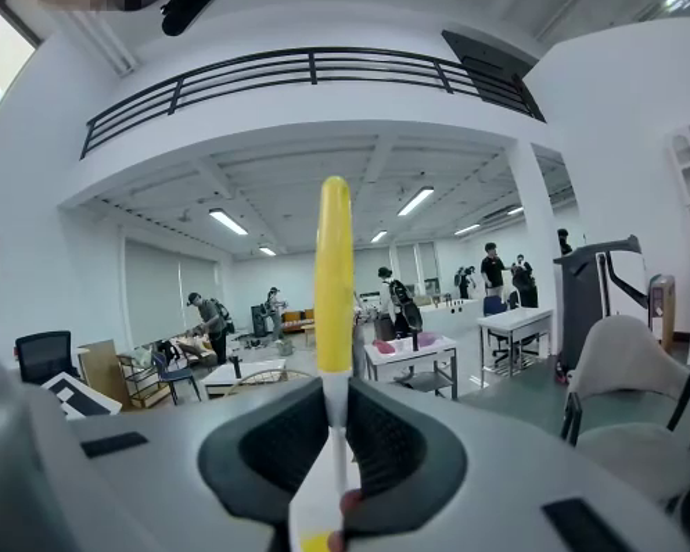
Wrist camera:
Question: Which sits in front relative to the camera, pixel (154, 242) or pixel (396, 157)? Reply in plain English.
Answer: Going with pixel (396, 157).

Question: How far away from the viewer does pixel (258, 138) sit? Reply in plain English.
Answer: Depth: 1.47 meters.

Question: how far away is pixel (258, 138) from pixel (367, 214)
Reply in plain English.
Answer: Straight line: 3.05 meters.

